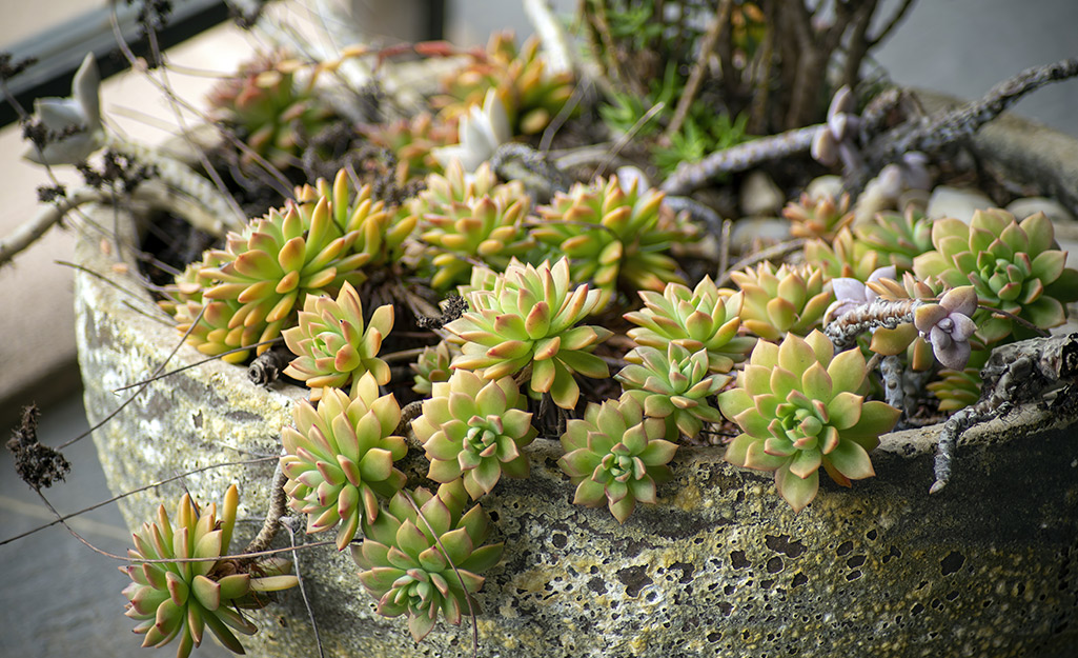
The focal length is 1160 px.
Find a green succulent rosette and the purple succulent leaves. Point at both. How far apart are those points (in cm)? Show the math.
Green succulent rosette: pixel (806, 415), depth ≈ 46.0 cm
Purple succulent leaves: pixel (949, 325), depth ≈ 47.7 cm
Offset in the image plane ≈ 7.2 cm
Depth offset = 47.7 − 46.0 = 1.7 cm
Distance = √(offset in the image plane² + depth offset²) = √(7.2² + 1.7²) = 7.4 cm
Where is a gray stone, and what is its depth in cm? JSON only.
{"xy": [956, 203], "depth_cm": 74.0}
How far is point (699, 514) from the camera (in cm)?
48.0
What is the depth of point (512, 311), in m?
0.496
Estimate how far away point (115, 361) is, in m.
0.591
